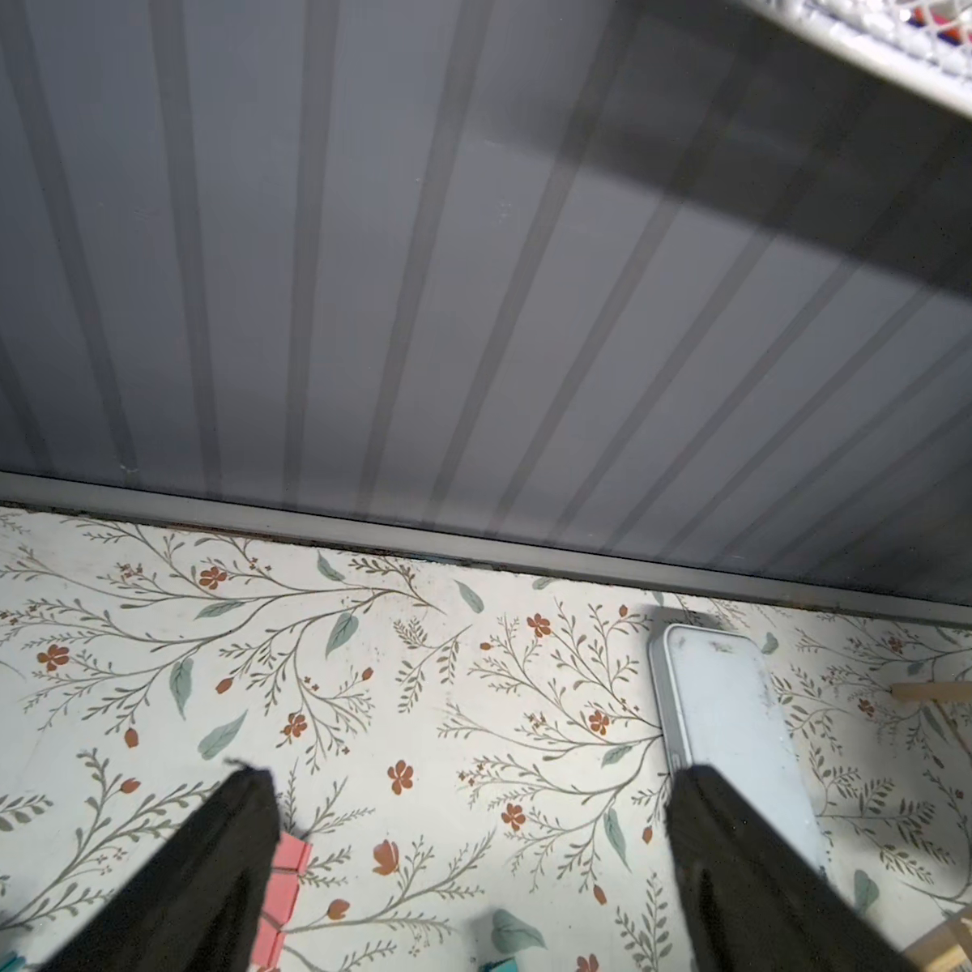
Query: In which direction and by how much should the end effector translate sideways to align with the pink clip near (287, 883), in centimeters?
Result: Left 9.1 cm
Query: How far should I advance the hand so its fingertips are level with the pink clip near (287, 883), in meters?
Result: 0.100 m
